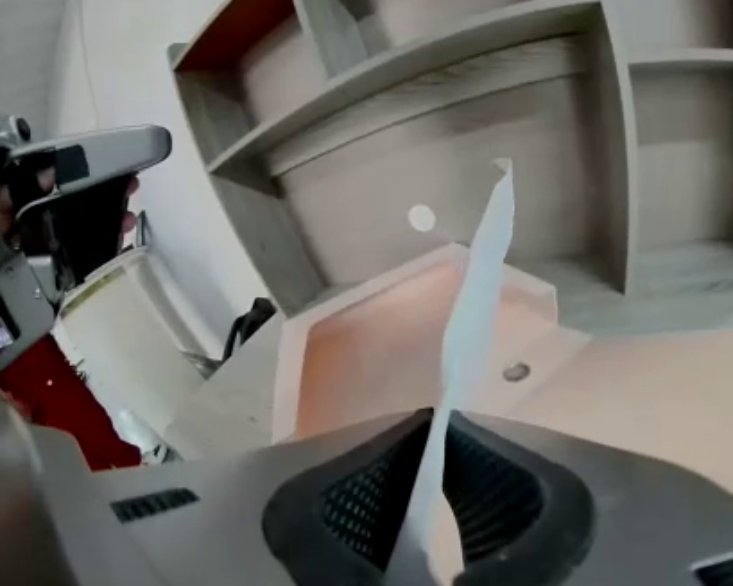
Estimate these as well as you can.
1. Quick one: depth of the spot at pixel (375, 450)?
Its depth is about 77 mm.
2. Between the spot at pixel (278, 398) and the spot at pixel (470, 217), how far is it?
Approximately 382 mm.
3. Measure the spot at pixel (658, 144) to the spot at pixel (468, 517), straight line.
That's roughly 470 mm.
